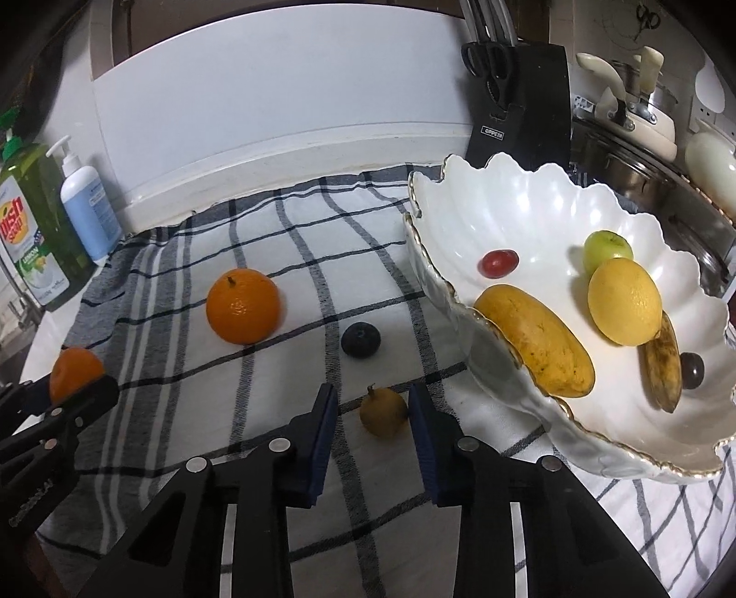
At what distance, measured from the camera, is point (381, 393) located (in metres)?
0.12

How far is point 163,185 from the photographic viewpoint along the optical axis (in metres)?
0.27

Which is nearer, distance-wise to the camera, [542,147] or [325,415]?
[325,415]

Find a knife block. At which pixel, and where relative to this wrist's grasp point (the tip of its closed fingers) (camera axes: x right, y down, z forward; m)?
(520, 110), offset (0.179, -0.289, 0.114)

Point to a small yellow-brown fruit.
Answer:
(382, 410)

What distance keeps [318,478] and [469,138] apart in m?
0.47

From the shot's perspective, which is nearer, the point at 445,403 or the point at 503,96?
the point at 445,403

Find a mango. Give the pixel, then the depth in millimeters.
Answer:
[536, 340], 103 millimeters

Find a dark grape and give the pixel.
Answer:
(691, 370)

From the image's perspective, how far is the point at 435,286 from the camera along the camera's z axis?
11.0 centimetres

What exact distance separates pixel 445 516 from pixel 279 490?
0.08 meters

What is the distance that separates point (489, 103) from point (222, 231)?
36.7 cm

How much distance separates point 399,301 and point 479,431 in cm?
9.6

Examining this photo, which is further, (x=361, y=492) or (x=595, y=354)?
(x=595, y=354)

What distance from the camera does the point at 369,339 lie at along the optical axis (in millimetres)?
154

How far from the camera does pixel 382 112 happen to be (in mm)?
314

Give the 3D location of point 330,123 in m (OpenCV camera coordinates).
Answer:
(-0.055, -0.252, 0.308)

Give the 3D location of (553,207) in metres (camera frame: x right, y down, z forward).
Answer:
(0.172, -0.104, 0.216)

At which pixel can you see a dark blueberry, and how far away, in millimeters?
[360,339], 153 millimeters

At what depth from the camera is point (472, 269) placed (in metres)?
0.19

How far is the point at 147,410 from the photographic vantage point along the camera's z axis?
12.9 centimetres

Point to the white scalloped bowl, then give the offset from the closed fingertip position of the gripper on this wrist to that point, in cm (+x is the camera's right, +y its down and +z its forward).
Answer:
[528, 221], offset (14.0, -12.3, 9.0)

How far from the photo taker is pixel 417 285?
0.20m
